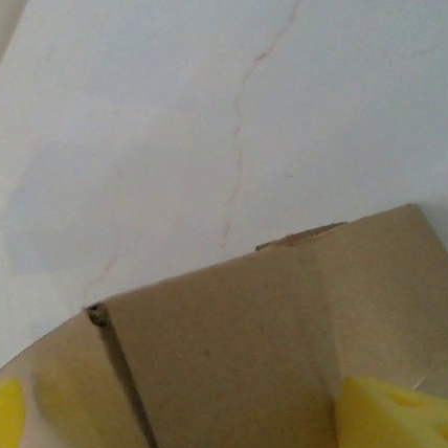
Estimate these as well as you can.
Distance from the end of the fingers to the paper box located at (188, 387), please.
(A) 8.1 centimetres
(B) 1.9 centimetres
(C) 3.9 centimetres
B
